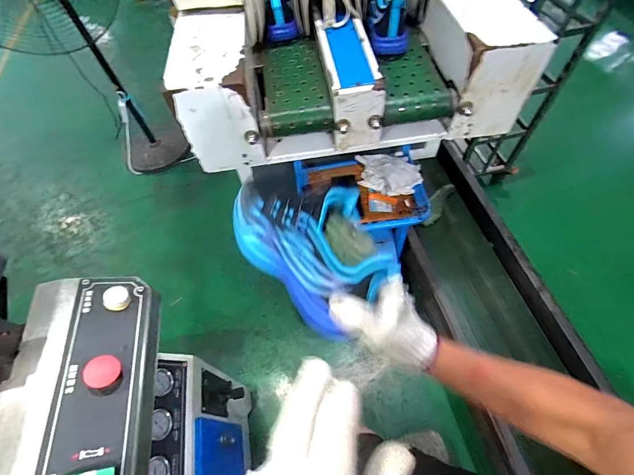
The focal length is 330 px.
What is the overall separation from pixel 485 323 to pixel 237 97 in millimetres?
1108

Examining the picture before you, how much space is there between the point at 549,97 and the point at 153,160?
1.987m

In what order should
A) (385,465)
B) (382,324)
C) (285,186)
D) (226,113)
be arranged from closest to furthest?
1. (385,465)
2. (382,324)
3. (226,113)
4. (285,186)

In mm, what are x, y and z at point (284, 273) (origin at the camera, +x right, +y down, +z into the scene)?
(-39, 43, 394)

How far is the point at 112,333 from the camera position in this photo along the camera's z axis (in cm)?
47.2

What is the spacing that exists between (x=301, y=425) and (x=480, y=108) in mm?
728

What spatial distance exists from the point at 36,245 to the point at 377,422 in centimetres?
179.7

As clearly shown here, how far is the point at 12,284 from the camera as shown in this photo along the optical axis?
4.761 ft

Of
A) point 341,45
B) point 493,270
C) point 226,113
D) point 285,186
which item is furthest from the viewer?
point 493,270

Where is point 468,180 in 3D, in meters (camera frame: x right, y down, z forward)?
(0.671, -0.250, 1.447)

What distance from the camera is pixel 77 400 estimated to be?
1.369 feet

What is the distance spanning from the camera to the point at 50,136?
199.0cm

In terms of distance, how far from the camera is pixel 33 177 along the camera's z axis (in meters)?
1.908

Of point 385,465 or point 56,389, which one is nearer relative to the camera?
point 385,465

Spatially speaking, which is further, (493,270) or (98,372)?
(493,270)

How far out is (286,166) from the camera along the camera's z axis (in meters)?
1.139

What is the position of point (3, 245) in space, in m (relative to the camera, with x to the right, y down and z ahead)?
(-1.532, 0.038, 1.600)

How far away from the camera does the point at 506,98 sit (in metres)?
0.685

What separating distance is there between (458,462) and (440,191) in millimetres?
1045

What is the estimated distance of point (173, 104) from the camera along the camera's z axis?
59.8 cm

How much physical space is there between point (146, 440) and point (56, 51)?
1.786 meters

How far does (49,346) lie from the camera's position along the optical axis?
0.437m

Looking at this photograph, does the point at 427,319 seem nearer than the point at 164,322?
Yes
